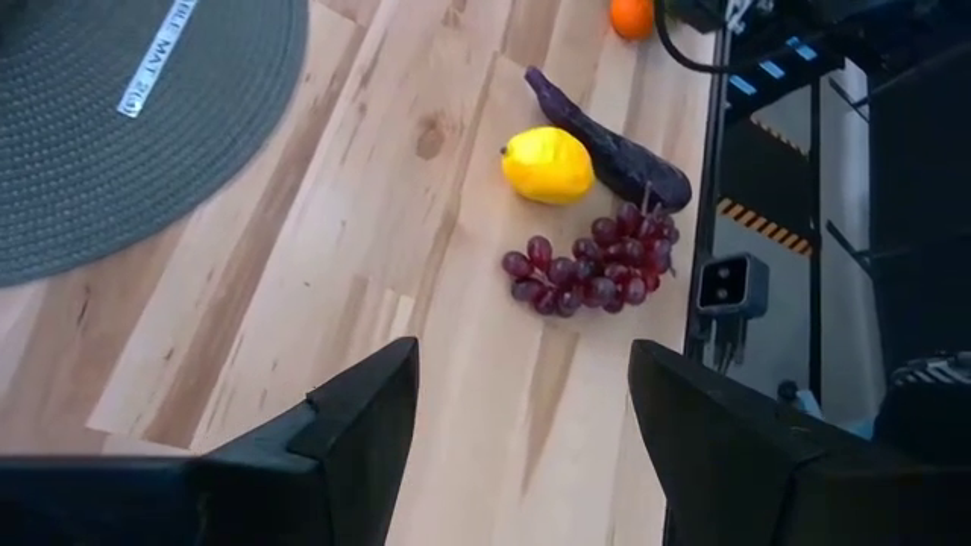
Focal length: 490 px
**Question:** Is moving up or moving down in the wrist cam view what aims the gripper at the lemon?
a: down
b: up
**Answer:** b: up

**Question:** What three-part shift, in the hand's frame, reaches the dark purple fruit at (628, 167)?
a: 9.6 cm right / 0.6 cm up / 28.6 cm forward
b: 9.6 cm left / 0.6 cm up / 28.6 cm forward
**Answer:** a: 9.6 cm right / 0.6 cm up / 28.6 cm forward

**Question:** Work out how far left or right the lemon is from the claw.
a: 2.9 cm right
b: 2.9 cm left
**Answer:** a: 2.9 cm right

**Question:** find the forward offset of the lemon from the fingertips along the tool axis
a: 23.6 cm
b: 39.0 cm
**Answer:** a: 23.6 cm

